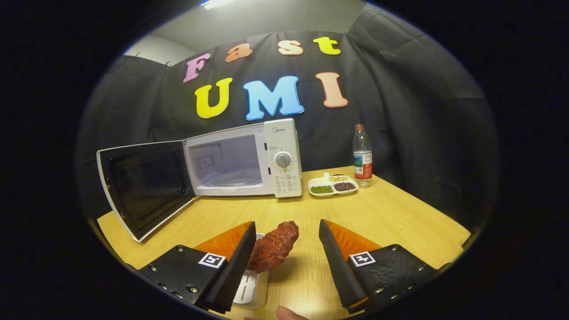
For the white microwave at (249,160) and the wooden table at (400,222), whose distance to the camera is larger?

The white microwave.

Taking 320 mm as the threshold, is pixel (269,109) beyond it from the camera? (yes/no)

Yes.

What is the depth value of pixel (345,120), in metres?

0.770 m.

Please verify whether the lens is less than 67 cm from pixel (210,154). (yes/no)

Yes.

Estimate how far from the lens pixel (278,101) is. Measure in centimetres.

78.2 cm.

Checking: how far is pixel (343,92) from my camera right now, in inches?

29.7 in.

